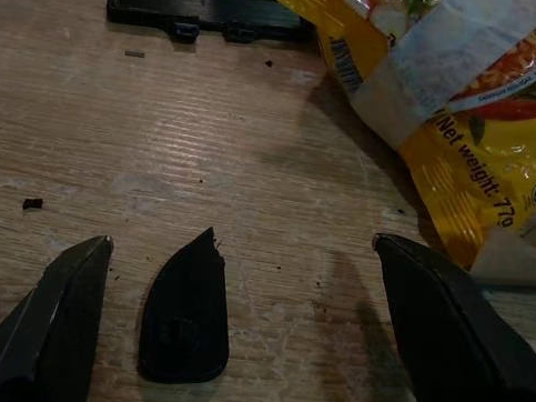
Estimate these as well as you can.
> If this photo were flipped top-to-bottom, would the flat black bar be to the right or left of the packet at column 454, row 91?
[a] right
[b] left
b
> Suppose the packet at column 454, row 91 stays put and the flat black bar is blown away from it. Would the flat black bar drift to the right in the photo?
[a] no
[b] yes
a
> A robot must accept the correct claim about distance to the camera. Which does it accept: the flat black bar is nearer or the packet at column 454, row 91 is nearer?
[a] the flat black bar is nearer
[b] the packet is nearer
b
